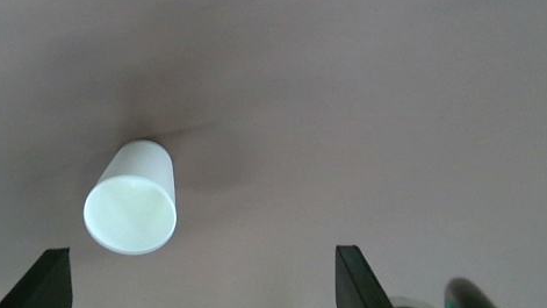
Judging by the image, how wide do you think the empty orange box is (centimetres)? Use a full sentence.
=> I can't tell, because I don't see any empty orange box.
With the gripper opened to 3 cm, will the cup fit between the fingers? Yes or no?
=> no
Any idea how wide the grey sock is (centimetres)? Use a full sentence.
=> I can't spot any grey sock.
